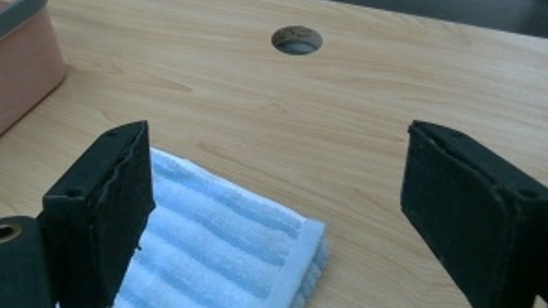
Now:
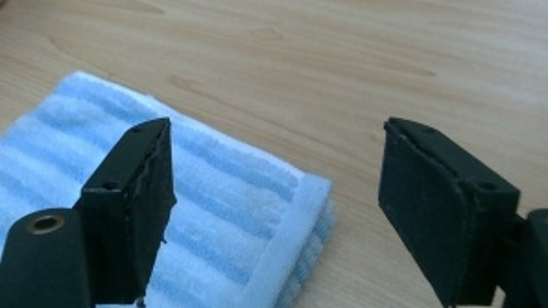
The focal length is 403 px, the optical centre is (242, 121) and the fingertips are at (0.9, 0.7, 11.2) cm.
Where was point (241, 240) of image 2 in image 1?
[261, 268]
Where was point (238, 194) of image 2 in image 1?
[258, 234]
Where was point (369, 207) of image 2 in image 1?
[356, 245]
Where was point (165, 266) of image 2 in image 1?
[205, 288]
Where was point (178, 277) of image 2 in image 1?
[216, 295]
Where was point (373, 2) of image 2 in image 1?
[357, 81]
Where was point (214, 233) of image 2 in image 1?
[241, 263]
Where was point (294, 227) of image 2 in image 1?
[299, 257]
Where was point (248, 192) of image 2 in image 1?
[264, 233]
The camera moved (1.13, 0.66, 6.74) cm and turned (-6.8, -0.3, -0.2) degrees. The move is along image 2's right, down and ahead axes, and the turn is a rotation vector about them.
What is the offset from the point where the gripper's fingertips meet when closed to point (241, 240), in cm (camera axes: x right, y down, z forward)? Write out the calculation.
Same point in image 1: (261, 268)
Lens distortion: small
Corrected for the turn = (261, 268) rotated by (6.8, 0.3, 0.2) degrees = (262, 216)
Parallax in y = 216 - 240 = -24 px
Pixels from centre = 216 - 121 = 95 px
Depth = (focal length · move down - pixels from centre · move ahead) / parallax = (403 · 0.66 - 95 · 6.74) / (-24) = (265.98 - 640.3) / (-24) = -374.32 / (-24) = 15.6 cm
Right of the camera = (x - centre x) · depth / focal length = (241 - 242) · 15.6 / 403 = 0.0 cm
Down from the camera = (y - centre y) · depth / focal length = (240 - 121) · 15.6 / 403 = 4.6 cm
From the fingertips = (right, down, depth) - fingertips = (0.0, 4.6, 15.6) - (0.9, 0.7, 11.2) = (-0.9, 3.9, 4.4) cm
Between the fingers? no
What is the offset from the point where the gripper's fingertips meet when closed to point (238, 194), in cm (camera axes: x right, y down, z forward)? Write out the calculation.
Same point in image 1: (258, 234)
Lens distortion: small
Corrected for the turn = (258, 234) rotated by (6.8, 0.3, 0.2) degrees = (259, 184)
Parallax in x = 259 - 238 = 21 px
Pixels from centre = 259 - 242 = 17 px
Depth = (focal length · move right - pixels from centre · move ahead) / parallax = (403 · 1.13 - 17 · 6.74) / 21 = (455.39 - 114.58) / 21 = 340.81 / 21 = 16.2 cm
Right of the camera = (x - centre x) · depth / focal length = (238 - 242) · 16.2 / 403 = -0.2 cm
Down from the camera = (y - centre y) · depth / focal length = (194 - 121) · 16.2 / 403 = 2.9 cm
From the fingertips = (right, down, depth) - fingertips = (-0.2, 2.9, 16.2) - (0.9, 0.7, 11.2) = (-1.1, 2.2, 5.0) cm
Between the fingers? no
